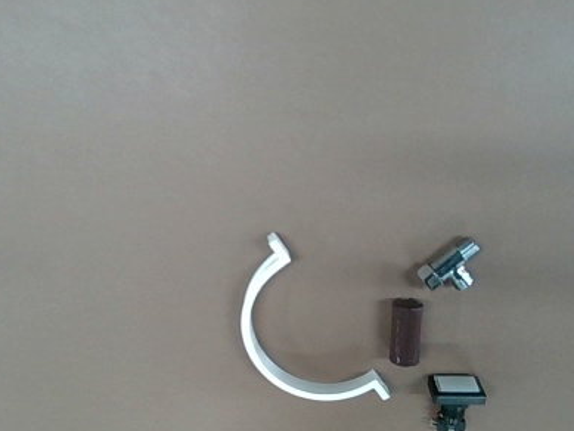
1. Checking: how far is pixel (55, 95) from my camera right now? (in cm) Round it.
53 centimetres.
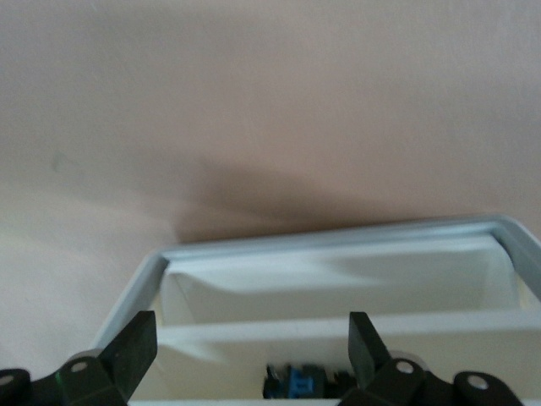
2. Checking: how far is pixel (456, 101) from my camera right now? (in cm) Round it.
20 centimetres.
